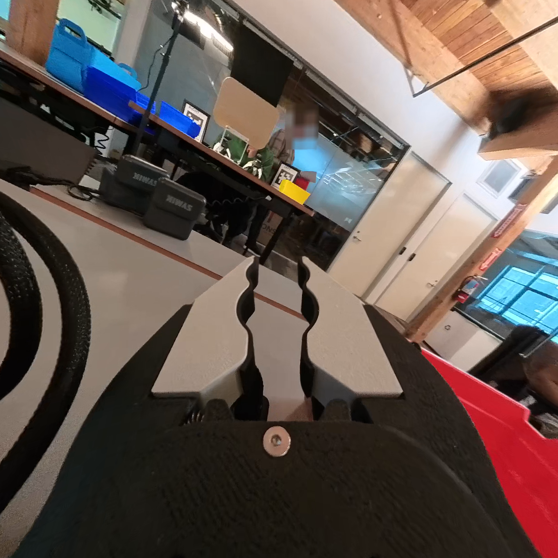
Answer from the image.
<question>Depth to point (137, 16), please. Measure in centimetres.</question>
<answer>273.3 centimetres</answer>
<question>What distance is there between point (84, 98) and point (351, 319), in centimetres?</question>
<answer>183.6 centimetres</answer>
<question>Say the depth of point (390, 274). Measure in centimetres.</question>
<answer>431.1 centimetres</answer>
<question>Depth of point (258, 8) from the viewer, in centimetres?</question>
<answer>277.7 centimetres</answer>
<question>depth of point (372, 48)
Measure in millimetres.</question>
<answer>3011 millimetres</answer>
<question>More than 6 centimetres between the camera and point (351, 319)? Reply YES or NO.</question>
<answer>YES</answer>
